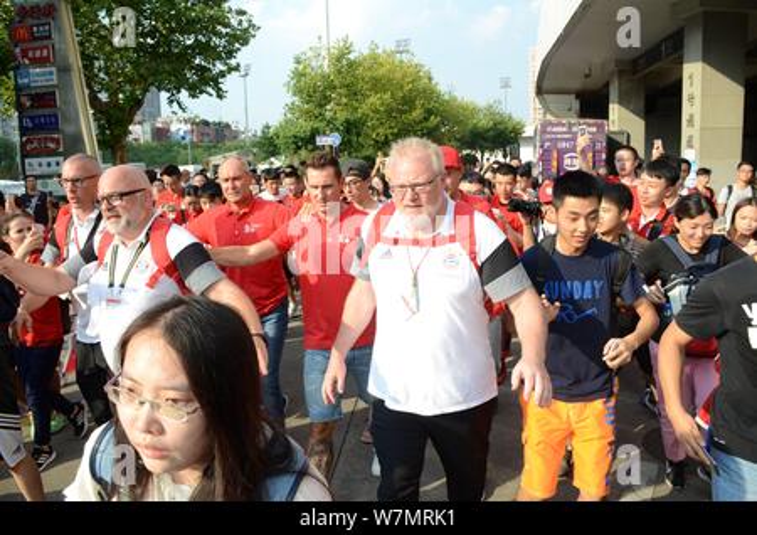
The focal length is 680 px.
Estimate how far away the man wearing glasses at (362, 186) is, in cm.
460.2
